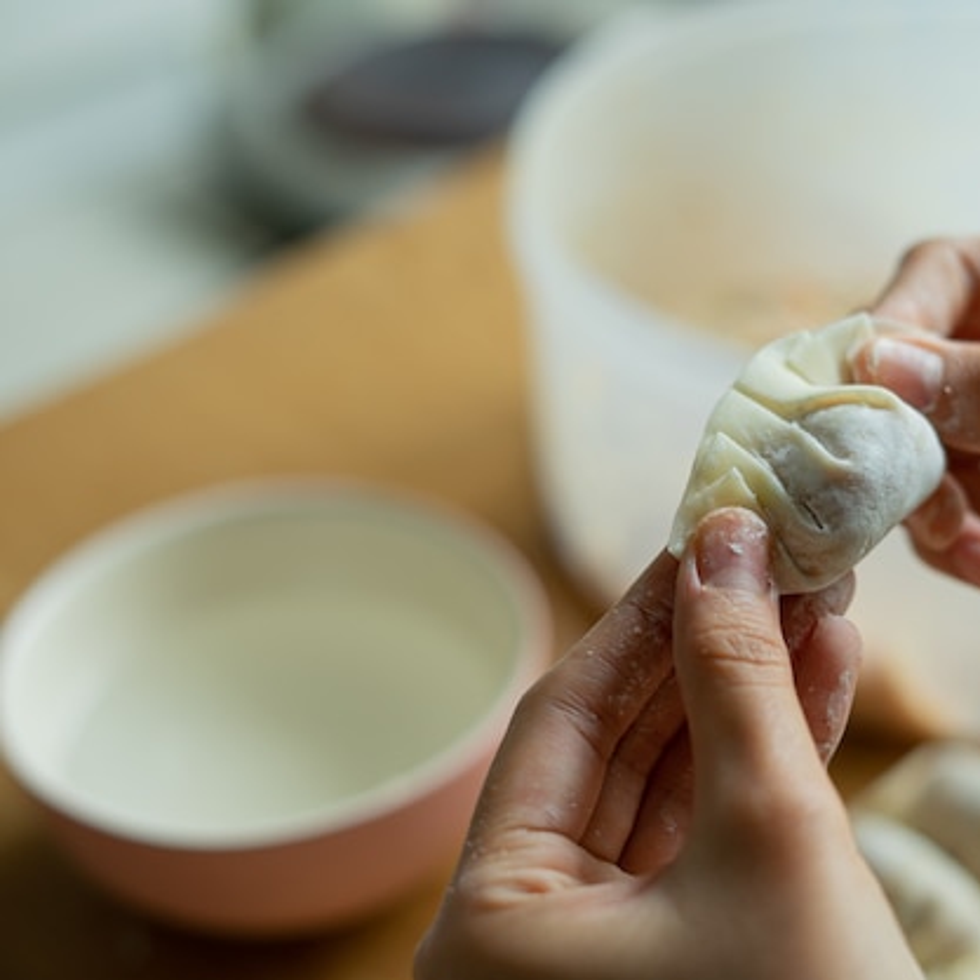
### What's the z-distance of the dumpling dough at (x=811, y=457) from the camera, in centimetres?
Its depth is about 50.5 cm.

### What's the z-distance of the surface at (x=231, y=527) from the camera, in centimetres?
Its depth is about 73.9 cm.

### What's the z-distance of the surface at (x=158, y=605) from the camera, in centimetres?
Its depth is about 73.1 cm.

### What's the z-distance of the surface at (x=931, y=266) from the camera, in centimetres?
Its depth is about 58.9 cm.

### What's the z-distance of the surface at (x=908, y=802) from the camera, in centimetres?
Its depth is about 67.0 cm.

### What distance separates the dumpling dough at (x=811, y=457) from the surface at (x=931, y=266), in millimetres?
My estimate is 100 mm.

